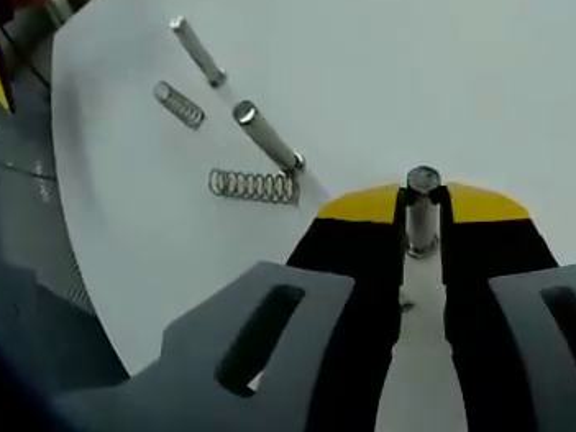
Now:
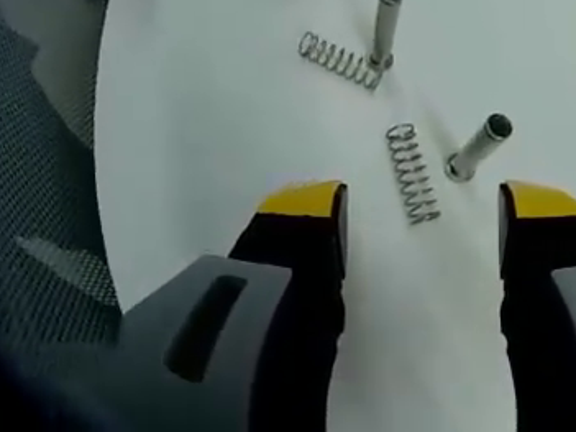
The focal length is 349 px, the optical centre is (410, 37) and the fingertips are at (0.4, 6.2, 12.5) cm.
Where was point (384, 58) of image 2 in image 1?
[292, 164]
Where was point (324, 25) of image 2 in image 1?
[229, 151]
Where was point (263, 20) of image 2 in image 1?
[178, 167]
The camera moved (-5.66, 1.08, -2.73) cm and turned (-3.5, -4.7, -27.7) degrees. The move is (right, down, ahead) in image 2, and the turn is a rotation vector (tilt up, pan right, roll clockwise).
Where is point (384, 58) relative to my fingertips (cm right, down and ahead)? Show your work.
Same point in image 1: (292, 164)
Lens distortion: too large to triangulate
Depth ≈ 20.4 cm
Right of the camera = (x − centre x) × depth / focal length = (384 − 410) × 20.4 / 349 = -1.5 cm
Down from the camera = (y − centre y) × depth / focal length = (58 − 37) × 20.4 / 349 = 1.2 cm
Offset = (right, down, depth) − fingertips = (-1.5, 1.2, 20.4) − (0.4, 6.2, 12.5) = (-1.9, -5.0, 7.9) cm
Between the fingers? no
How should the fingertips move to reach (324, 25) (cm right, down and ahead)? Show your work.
Same point in image 1: (229, 151)
Lens distortion: too large to triangulate
Depth ≈ 22.5 cm
Right of the camera ≈ -5.7 cm
Down from the camera ≈ -0.8 cm
Offset = (right, down, depth) − fingertips = (-5.7, -0.8, 22.5) − (0.4, 6.2, 12.5) = (-6.1, -7.0, 10.0) cm
Between the fingers? no
